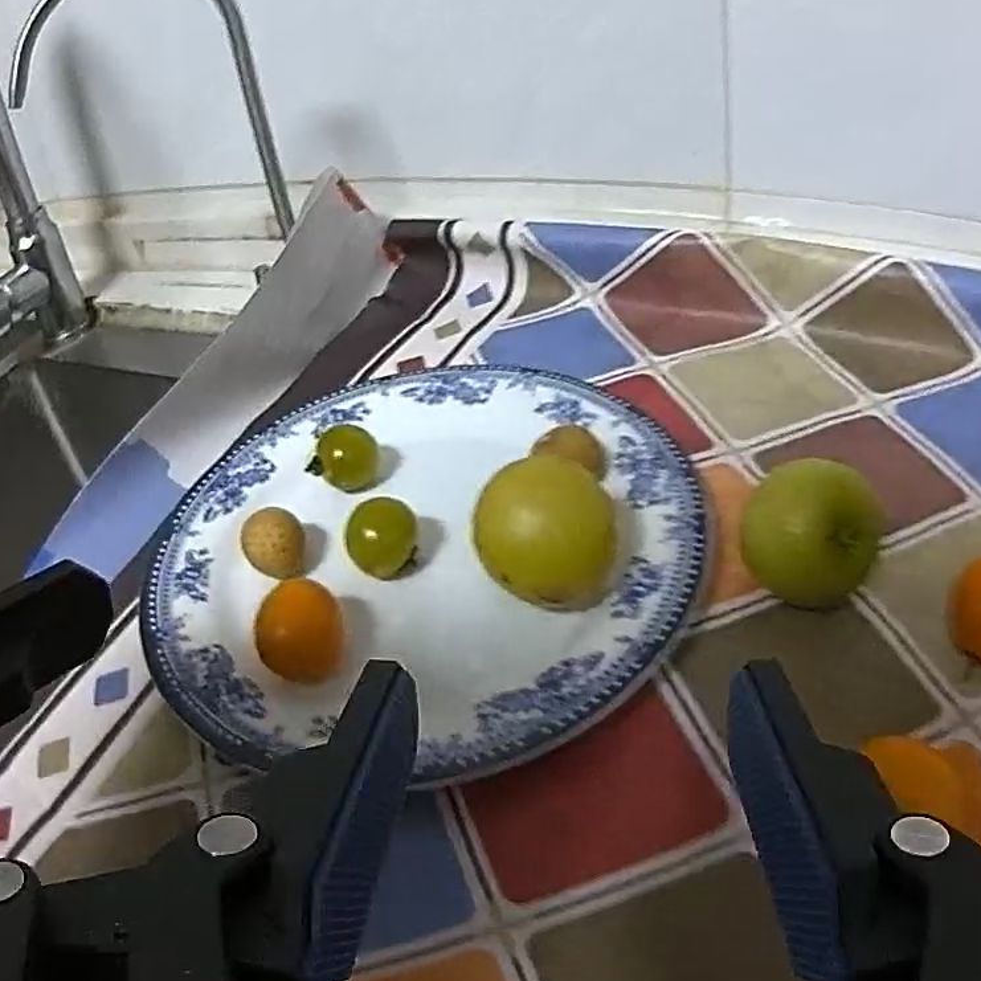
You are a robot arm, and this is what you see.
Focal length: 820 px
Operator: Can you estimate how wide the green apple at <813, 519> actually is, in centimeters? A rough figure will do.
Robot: 5cm.
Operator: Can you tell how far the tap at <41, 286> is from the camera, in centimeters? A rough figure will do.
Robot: 52cm.
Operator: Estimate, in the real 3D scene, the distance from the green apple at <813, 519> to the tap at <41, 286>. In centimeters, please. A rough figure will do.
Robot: 57cm.
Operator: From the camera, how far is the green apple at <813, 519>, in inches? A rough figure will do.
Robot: 10in.
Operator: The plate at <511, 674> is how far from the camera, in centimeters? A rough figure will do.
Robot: 26cm.
